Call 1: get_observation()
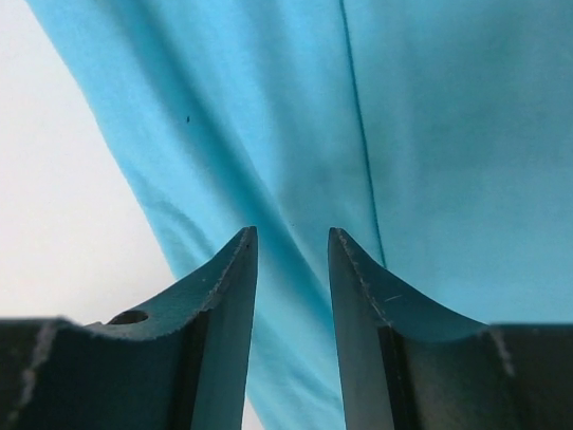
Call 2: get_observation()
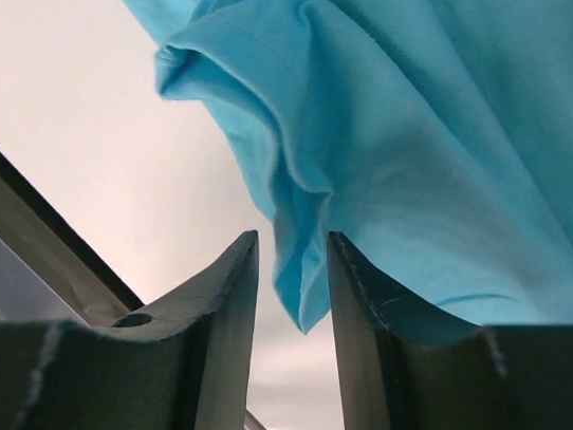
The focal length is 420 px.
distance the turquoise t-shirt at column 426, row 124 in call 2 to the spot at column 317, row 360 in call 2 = 18 cm
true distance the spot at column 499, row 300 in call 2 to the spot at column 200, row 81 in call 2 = 14 cm
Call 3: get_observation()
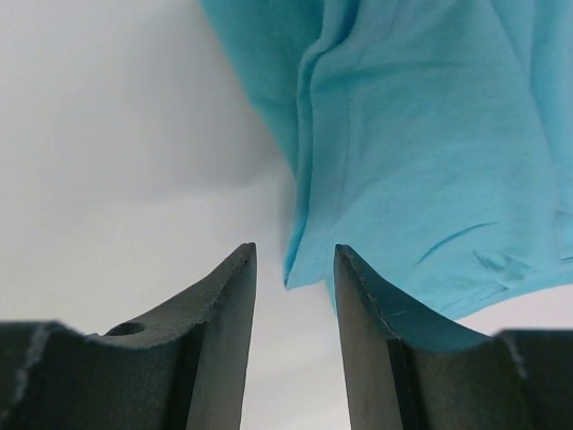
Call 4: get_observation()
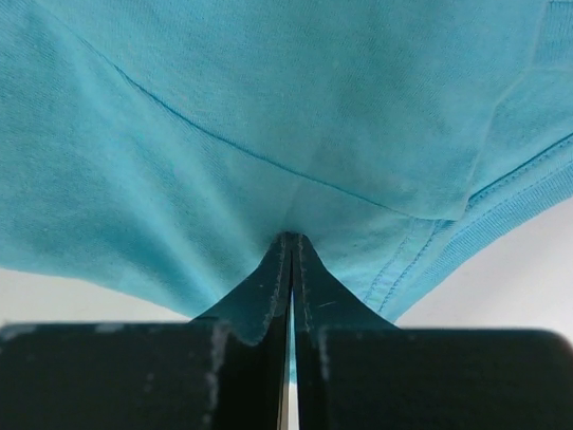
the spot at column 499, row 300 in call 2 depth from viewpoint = 16 cm
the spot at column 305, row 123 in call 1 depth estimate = 16 cm
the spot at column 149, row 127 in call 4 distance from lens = 12 cm
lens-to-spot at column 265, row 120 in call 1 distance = 16 cm
